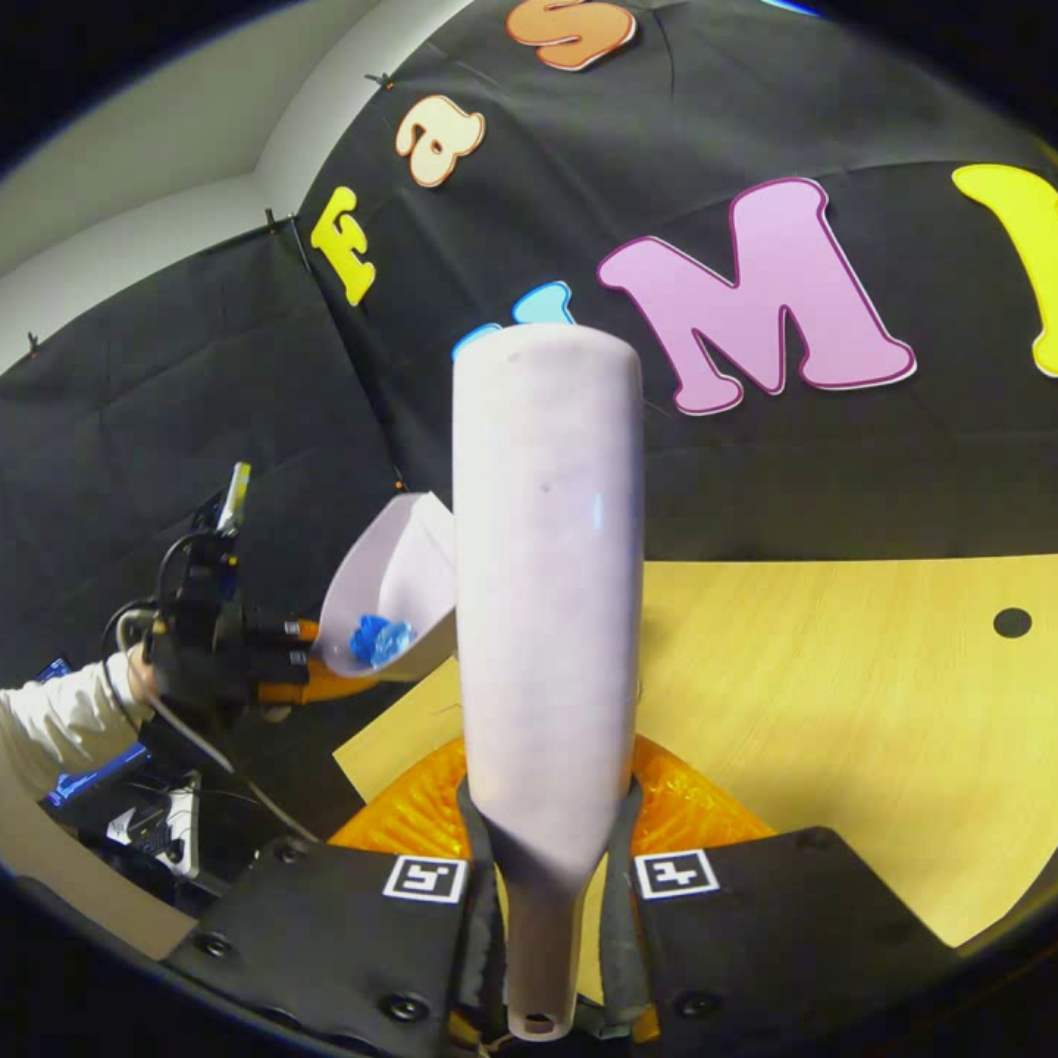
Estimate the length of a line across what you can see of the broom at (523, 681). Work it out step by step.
Actual span ≈ 3.6 cm
Edges: (460, 681), (637, 681)
Apparent span = 637 - 460 = 177 px
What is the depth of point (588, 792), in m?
0.088
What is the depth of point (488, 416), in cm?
8.3
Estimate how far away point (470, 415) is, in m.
0.086
